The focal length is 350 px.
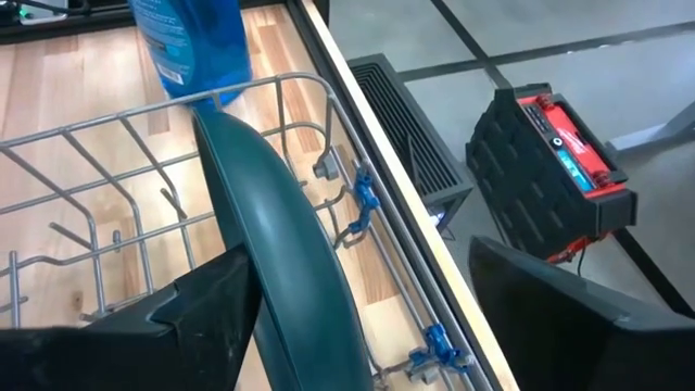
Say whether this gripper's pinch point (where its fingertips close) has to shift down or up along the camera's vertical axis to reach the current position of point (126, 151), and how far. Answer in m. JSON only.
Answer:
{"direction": "up", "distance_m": 0.062}

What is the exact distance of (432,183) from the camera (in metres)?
0.745

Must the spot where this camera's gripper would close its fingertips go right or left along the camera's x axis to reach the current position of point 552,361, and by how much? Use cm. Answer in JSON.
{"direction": "right", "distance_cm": 3.2}

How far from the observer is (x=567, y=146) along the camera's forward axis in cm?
100.2

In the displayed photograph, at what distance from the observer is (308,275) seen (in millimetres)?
92

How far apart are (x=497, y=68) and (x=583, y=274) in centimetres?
104.0

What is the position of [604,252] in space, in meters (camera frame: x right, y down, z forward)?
(0.936, 0.218, 1.271)

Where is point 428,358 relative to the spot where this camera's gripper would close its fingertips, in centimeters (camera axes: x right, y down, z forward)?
(4.3, 9.0, 12.0)

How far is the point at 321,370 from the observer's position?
0.287 ft

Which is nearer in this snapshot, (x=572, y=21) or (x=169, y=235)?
(x=169, y=235)

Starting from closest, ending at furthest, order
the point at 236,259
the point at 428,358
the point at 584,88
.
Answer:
the point at 236,259, the point at 428,358, the point at 584,88

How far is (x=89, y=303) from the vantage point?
289 mm

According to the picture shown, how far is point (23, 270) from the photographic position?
0.300m

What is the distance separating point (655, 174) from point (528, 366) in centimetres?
185.7

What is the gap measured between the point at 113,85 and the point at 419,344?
442 mm

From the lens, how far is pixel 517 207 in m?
1.177

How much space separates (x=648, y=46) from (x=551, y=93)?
54.18 inches

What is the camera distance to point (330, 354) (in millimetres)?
89

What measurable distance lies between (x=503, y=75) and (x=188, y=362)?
1.937 m

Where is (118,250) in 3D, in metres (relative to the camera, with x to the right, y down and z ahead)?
(-0.202, 0.052, 0.313)

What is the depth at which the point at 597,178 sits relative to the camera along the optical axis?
3.097 feet

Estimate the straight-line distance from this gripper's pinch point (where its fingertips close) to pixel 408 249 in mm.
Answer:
216

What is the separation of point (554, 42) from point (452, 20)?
1.823 feet

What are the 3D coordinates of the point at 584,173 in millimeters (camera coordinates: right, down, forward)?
(649, -52, 955)

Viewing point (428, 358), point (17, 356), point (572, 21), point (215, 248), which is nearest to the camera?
point (17, 356)

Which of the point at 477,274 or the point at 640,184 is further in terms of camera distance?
the point at 640,184
